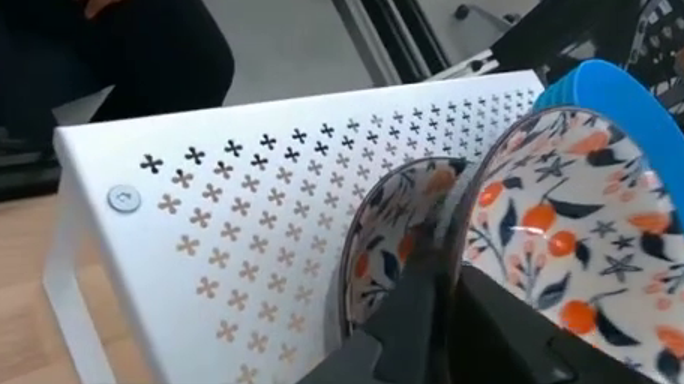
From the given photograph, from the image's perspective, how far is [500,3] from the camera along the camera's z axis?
2.38m

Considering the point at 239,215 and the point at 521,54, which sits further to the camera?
the point at 521,54

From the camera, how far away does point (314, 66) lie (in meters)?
1.56

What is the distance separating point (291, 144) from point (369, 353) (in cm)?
17.3

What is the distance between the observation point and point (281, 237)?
0.21 meters

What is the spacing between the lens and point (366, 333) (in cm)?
6.9

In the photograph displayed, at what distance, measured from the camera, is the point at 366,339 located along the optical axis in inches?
2.62

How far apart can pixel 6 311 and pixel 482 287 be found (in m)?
0.28

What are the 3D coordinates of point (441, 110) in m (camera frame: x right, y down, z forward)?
(0.061, -0.049, 0.290)

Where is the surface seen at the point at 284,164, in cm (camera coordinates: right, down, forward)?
(-2.5, -1.2, 22.3)

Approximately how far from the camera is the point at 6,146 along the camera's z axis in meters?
0.29

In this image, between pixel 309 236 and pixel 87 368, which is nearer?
pixel 309 236

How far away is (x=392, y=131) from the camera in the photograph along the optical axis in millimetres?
265

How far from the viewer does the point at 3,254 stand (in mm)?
289

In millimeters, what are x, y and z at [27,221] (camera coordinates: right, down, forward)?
(-185, 18, 303)

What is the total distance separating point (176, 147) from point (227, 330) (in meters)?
0.07

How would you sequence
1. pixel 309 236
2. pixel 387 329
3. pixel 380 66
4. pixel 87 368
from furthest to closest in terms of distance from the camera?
pixel 380 66, pixel 87 368, pixel 309 236, pixel 387 329

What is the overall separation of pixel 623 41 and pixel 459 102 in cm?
17.1

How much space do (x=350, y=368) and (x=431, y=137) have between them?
0.756ft

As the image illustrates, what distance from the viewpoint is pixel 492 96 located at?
32.6 centimetres

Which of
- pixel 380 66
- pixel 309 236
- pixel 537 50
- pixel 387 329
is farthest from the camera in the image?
pixel 380 66

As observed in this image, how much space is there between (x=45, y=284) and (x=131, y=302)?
0.523ft

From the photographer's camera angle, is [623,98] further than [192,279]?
Yes
